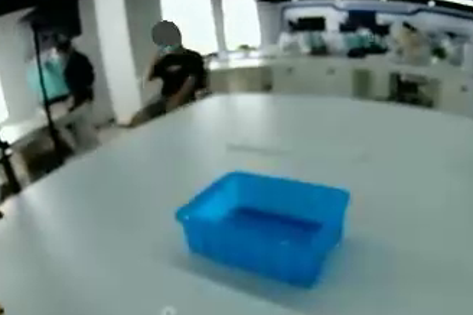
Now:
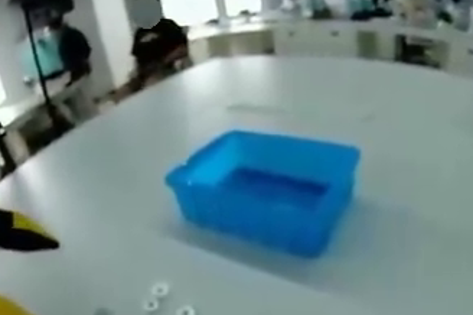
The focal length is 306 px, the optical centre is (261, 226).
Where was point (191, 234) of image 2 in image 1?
[196, 265]
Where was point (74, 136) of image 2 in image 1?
[78, 164]
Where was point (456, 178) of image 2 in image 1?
[440, 215]
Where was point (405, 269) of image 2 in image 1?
[390, 298]
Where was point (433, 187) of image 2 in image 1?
[418, 224]
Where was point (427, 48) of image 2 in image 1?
[421, 85]
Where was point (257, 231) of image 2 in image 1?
[257, 264]
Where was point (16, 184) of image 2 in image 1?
[21, 207]
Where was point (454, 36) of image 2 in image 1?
[447, 73]
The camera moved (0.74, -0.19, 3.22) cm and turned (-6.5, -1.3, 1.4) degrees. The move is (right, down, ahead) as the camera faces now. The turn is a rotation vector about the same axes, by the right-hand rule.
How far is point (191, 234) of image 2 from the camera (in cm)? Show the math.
In image 1: (196, 265)
Lens distortion: small
Without the rotation = (196, 265) rotated by (6.5, 1.3, -1.4) degrees = (204, 231)
Shift in x = 204 - 191 = 13 px
Pixels from centre = 204 - 261 = -57 px
Depth = (focal length × move right - pixels from centre × move ahead) / shift = (306 × 0.74 - (-57) × 3.22) / 13 = (226.44 - (-183.54)) / 13 = 409.98 / 13 = 31.5 cm
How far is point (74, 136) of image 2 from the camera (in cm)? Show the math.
In image 1: (78, 164)
Lens distortion: too large to triangulate
Estimated depth ≈ 64.9 cm
